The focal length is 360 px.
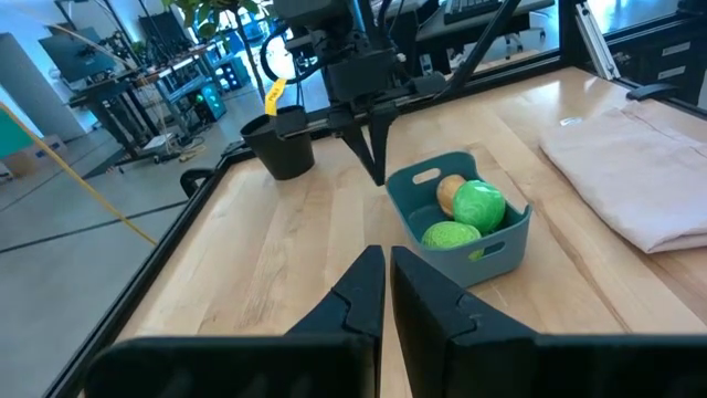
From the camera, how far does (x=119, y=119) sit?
13.152 feet

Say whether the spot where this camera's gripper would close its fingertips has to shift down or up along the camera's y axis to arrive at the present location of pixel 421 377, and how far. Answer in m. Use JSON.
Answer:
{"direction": "down", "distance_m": 0.019}

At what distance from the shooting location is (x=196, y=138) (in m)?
4.587

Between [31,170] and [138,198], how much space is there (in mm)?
3346

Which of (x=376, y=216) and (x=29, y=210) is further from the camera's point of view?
(x=29, y=210)

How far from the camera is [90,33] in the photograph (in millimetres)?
3776

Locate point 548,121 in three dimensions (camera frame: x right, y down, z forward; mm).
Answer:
(289, -122, 535)

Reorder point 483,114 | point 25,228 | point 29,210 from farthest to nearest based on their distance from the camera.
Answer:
point 29,210 → point 25,228 → point 483,114

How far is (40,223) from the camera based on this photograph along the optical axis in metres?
3.694

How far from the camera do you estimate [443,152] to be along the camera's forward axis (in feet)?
1.817

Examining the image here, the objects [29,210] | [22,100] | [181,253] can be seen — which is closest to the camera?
[181,253]

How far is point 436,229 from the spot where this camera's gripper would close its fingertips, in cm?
23.6

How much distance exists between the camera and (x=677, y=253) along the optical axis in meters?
0.289

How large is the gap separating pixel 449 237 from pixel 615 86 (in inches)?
18.26

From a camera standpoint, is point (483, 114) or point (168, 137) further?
point (168, 137)

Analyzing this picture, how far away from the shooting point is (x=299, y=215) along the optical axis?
52.5 centimetres

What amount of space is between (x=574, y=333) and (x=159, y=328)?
1.361 ft

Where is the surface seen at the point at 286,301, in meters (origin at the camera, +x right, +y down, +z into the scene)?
(-0.075, 0.106, 0.383)

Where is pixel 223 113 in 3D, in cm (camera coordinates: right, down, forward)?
(-192.7, -129.2, 517.3)

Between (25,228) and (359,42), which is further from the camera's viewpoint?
(25,228)

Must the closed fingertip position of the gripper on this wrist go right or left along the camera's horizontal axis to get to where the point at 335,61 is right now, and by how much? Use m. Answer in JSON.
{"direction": "left", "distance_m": 0.029}

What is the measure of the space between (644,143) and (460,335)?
1.520ft

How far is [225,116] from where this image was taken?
16.875 ft

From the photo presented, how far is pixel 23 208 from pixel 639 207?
5918 mm

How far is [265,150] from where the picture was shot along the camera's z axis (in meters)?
0.605

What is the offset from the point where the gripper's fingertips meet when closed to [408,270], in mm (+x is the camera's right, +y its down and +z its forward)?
(3, -2, -22)

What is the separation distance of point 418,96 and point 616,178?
21.9 cm
